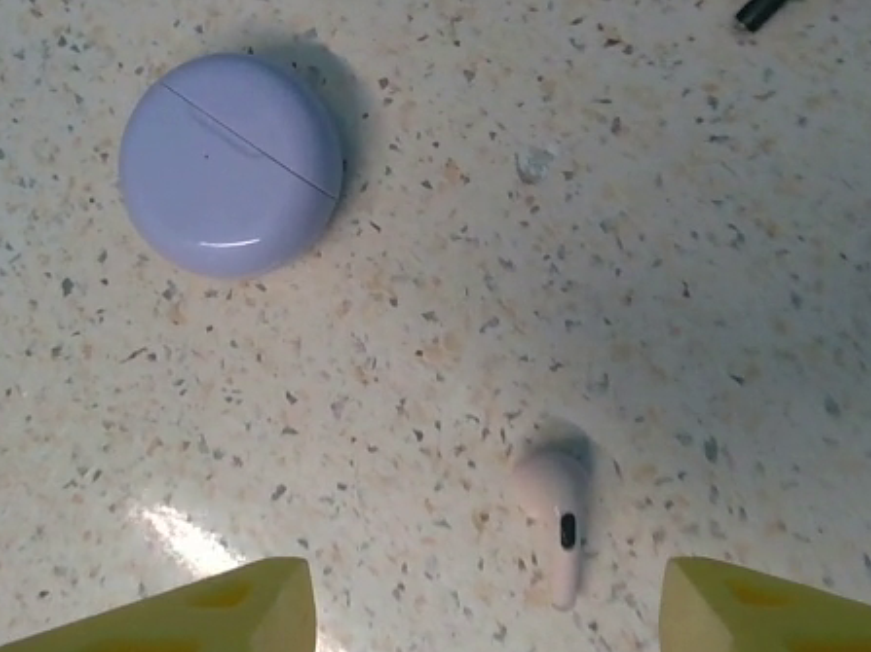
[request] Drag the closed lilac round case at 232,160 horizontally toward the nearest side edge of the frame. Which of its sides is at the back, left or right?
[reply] right
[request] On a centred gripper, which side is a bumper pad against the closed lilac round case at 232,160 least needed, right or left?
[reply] right
